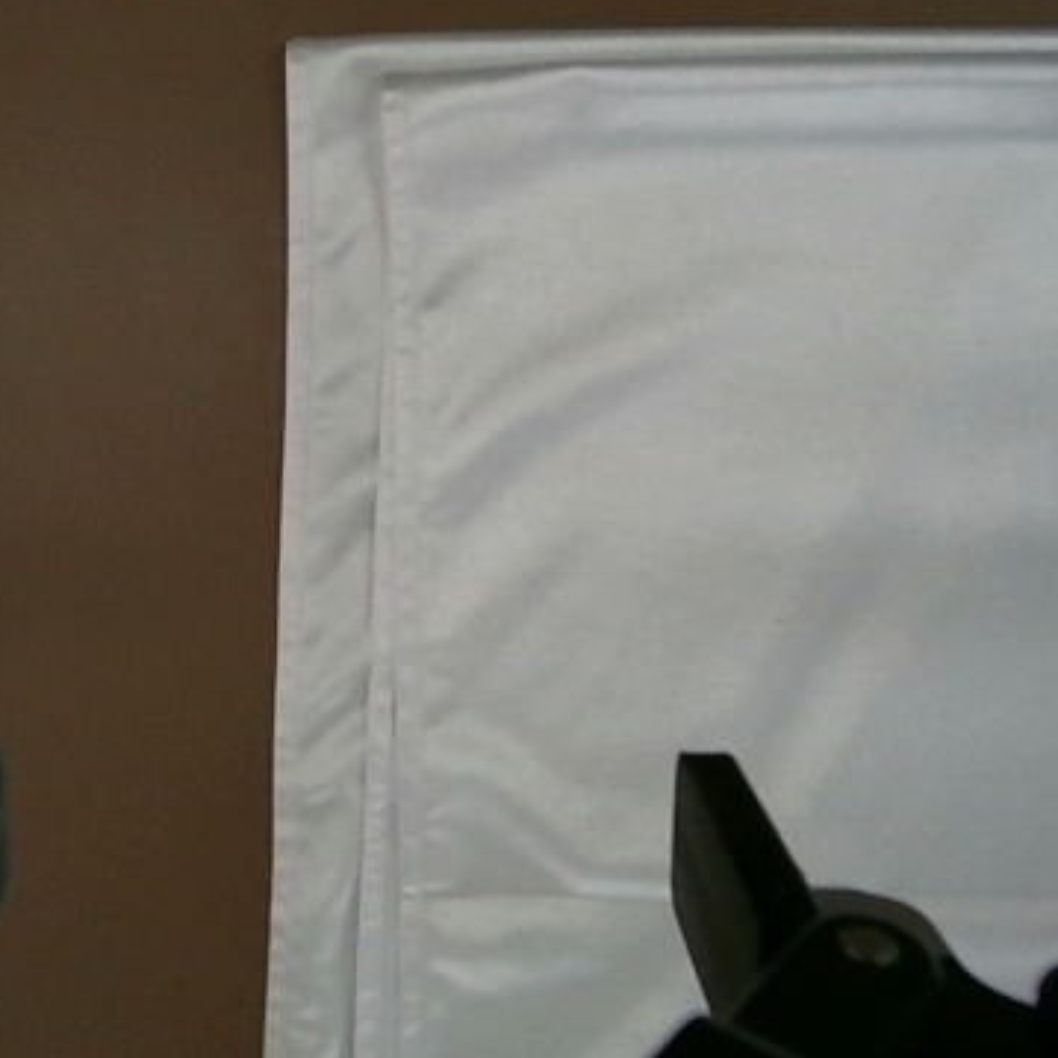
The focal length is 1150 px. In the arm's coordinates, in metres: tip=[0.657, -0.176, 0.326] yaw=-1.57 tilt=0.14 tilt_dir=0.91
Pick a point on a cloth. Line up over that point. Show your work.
Cloth: at (847, 411)
Spot straight below the gripper: (473, 514)
Gap right in the picture ≈ 0.156 m
Gap up in the picture ≈ 0.042 m
Picture right, in the arm's axes = (cos(yaw), sin(yaw)) = (cos(-1.57), sin(-1.57)) = (0.001, -1.000)
Picture up, in the arm's axes = (-sin(yaw), cos(yaw)) = (1.000, 0.001)
Move = gap right × picture right + gap up × picture up = 0.156 × (0.001, -1.000) + 0.042 × (1.000, 0.001) = (0.042, -0.156) m
New position = tip + move = (0.657, -0.176) + (0.042, -0.156) = (0.699, -0.332) m
Length of the move = √(0.042² + (-0.156)²) = 0.162 m
Lined up before moving (within 0.02 m)? 0.162 ≥ 0.02, so no
